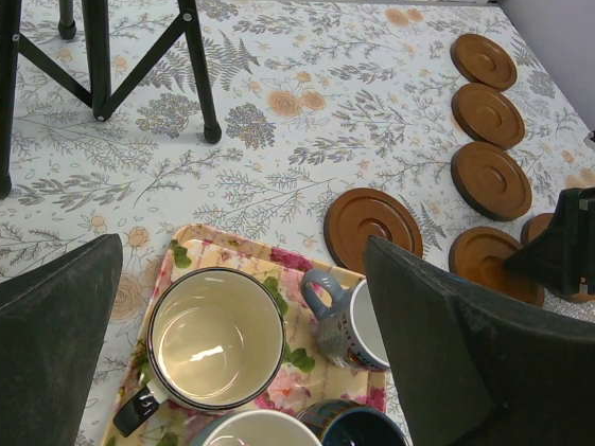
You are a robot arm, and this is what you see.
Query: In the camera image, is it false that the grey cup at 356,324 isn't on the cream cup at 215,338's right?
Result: yes
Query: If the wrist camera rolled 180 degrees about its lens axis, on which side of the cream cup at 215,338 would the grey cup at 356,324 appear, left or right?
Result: left
